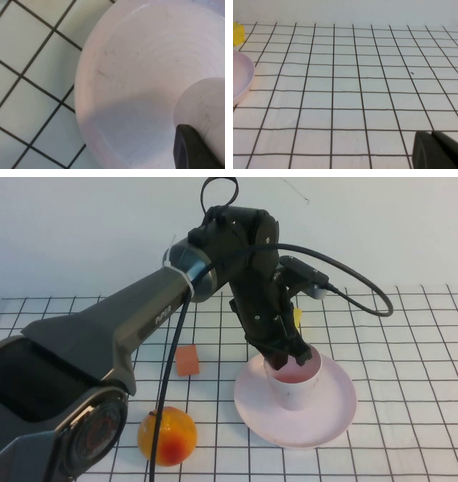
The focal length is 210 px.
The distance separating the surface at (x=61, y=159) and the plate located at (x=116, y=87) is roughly 8.1 cm.
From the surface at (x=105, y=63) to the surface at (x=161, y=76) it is 5.1 cm.
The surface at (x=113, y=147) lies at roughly 19.1 cm from the camera.
